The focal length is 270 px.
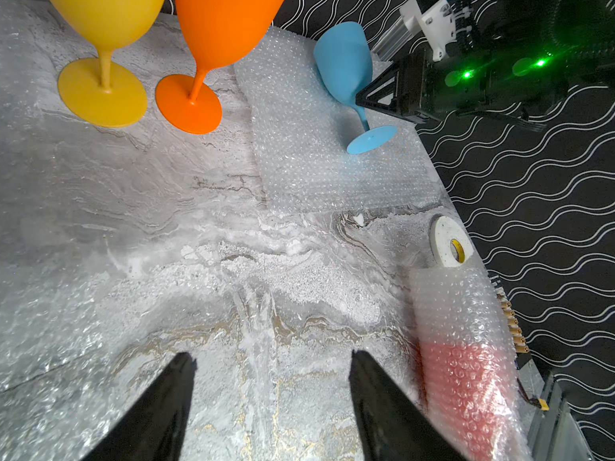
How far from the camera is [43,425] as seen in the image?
0.516ft

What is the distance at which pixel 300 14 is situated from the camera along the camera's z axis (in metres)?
0.457

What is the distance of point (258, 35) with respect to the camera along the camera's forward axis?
0.697ft

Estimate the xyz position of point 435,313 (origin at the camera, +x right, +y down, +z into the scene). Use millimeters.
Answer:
(157, 96, 358)

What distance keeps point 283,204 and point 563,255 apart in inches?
21.02

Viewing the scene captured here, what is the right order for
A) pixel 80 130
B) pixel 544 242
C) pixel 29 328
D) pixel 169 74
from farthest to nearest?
pixel 544 242, pixel 169 74, pixel 80 130, pixel 29 328

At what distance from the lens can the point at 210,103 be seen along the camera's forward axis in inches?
11.94

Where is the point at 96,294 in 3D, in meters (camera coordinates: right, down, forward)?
(-0.165, 0.047, 0.191)

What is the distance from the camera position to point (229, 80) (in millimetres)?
335

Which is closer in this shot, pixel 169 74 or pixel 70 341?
pixel 70 341

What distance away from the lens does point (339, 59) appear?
1.319 ft

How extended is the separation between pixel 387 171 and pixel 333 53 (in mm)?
200

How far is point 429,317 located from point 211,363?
0.897 feet

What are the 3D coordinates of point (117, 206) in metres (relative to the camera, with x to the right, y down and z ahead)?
(-0.168, -0.020, 0.216)

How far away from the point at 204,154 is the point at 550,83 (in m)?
0.360

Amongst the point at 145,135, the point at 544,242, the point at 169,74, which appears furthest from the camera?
the point at 544,242

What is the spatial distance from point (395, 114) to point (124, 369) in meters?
0.403

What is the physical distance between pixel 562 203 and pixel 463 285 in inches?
12.97

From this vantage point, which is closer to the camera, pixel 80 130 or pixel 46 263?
pixel 46 263

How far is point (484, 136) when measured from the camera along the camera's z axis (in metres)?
0.574

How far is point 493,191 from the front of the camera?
1.922 feet

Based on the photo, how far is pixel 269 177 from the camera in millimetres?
326

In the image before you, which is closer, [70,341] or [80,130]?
[70,341]
